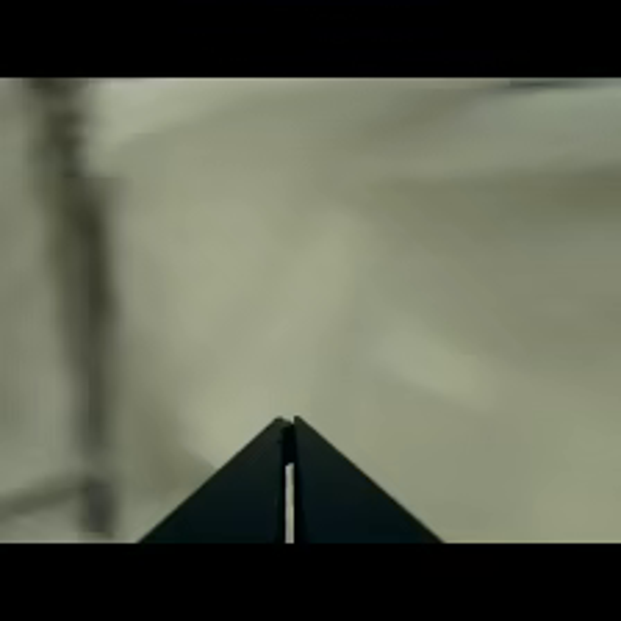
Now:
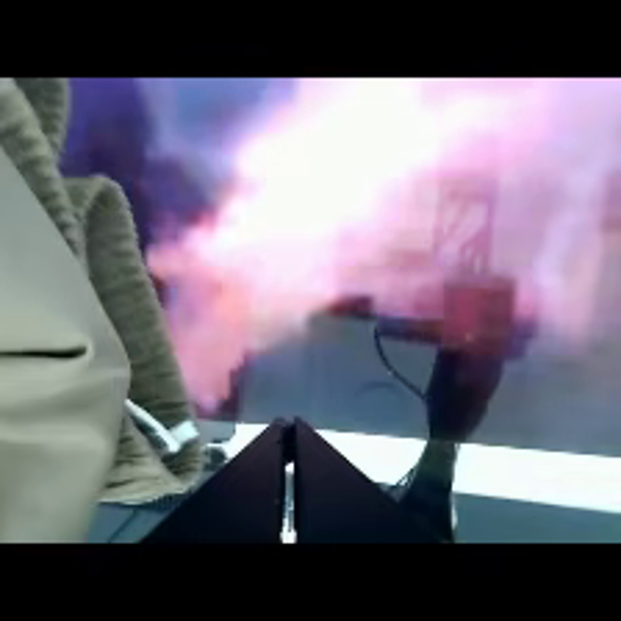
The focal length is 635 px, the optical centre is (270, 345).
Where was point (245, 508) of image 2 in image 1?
on the gripper
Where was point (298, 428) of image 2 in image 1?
on the gripper
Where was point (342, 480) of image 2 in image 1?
on the gripper
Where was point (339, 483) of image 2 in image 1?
on the gripper
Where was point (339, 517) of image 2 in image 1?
on the gripper
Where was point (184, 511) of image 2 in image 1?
on the gripper
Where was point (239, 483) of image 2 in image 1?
on the gripper
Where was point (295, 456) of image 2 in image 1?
on the gripper
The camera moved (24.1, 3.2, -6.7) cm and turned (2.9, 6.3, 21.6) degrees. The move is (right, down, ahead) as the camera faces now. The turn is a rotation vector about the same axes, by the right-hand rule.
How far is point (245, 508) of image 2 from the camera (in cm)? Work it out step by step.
Same point in image 1: it moves with the camera, so can't triangulate
Depth by eye ≈ 13.4 cm
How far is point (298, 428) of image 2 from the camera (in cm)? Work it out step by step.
Same point in image 1: it moves with the camera, so can't triangulate
Depth by eye ≈ 18.6 cm
